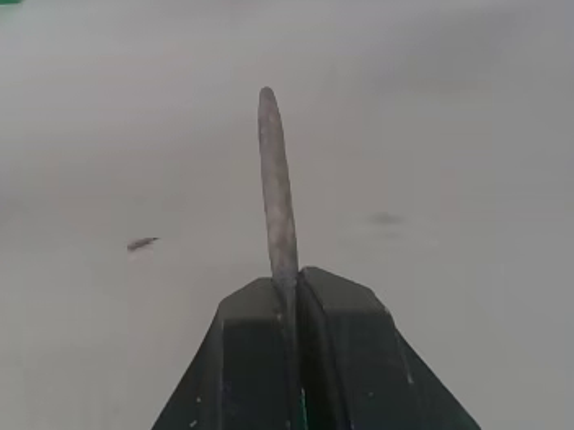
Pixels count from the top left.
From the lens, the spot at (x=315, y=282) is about 88mm away.
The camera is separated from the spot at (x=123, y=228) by 162mm.
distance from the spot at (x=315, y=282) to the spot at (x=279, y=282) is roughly 8mm
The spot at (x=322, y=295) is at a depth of 84mm.
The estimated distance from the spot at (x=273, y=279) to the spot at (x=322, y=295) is 13mm.
